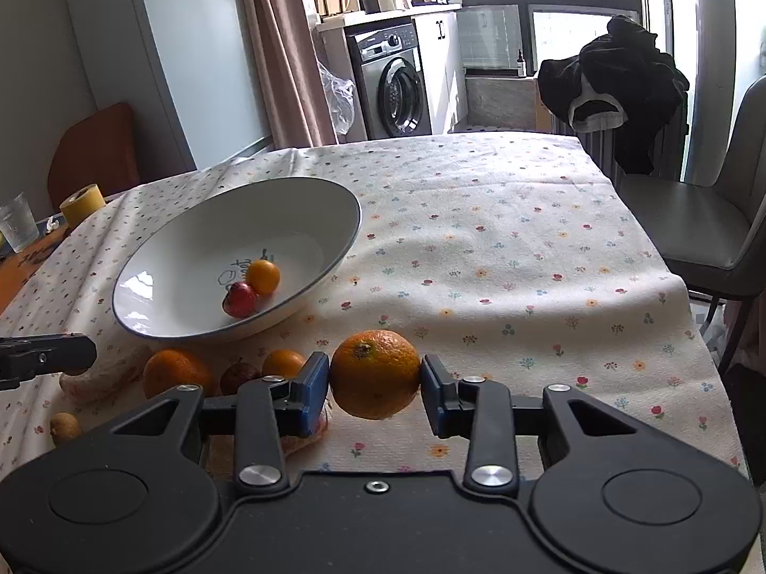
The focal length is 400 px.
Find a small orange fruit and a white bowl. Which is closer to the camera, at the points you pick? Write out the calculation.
Small orange fruit: pixel (375, 365), depth ≈ 12.7 cm
White bowl: pixel (169, 291), depth ≈ 29.5 cm
Depths: 12.7 < 29.5
Closer: small orange fruit
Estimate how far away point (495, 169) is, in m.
0.38
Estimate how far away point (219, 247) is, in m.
0.34
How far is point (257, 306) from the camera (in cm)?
26.4
